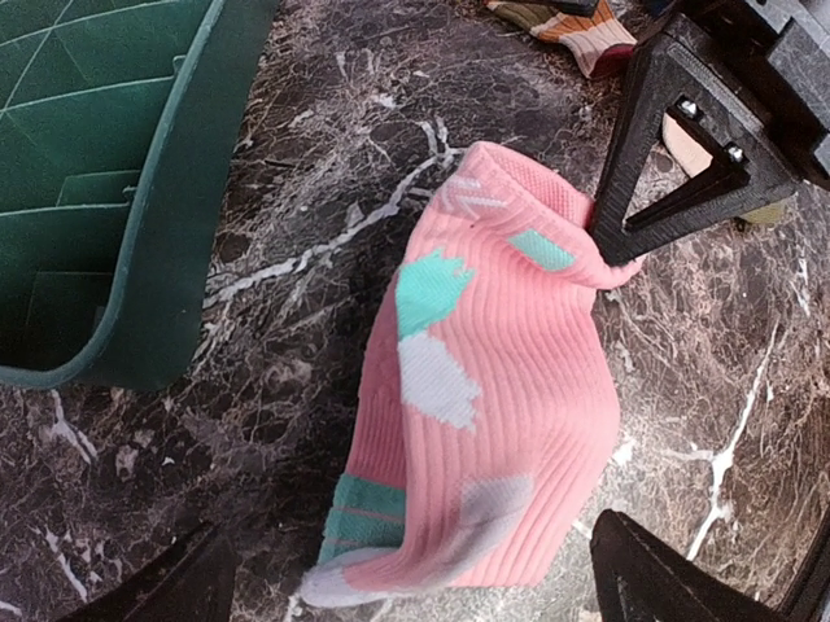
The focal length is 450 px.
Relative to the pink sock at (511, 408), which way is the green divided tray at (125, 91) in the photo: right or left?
left
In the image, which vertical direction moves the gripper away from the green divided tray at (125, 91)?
down
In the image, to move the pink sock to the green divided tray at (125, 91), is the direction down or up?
up
